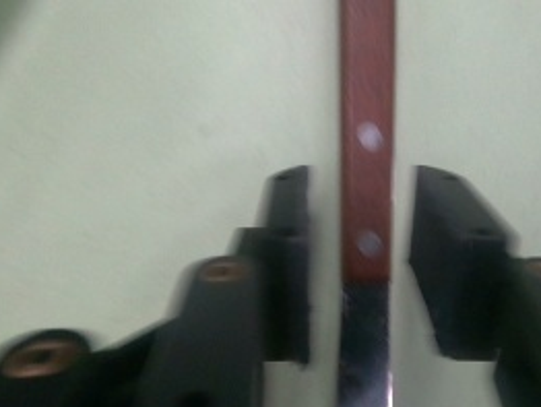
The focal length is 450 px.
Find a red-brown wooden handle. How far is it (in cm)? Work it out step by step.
Pixel: (366, 155)
Opposite edges: (343, 141), (391, 141)
Size in the image = 391 - 343 = 48 px
True size ≈ 1.2 cm
Depth = focal length · true size / size in the image = 450 · 1.2 / 48 = 11.2 cm
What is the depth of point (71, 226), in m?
0.115
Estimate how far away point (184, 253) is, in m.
0.117
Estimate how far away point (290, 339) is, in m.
0.087
